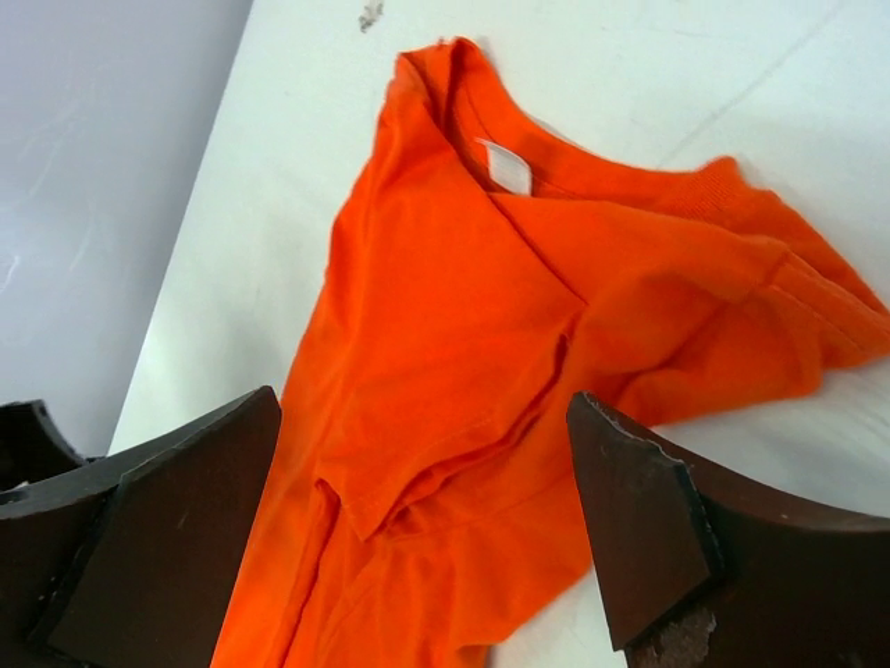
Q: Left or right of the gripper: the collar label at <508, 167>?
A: right
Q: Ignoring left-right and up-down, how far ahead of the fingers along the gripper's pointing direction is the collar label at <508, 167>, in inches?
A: 4.9 inches
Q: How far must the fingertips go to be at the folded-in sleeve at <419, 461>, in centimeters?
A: 9.7 centimeters
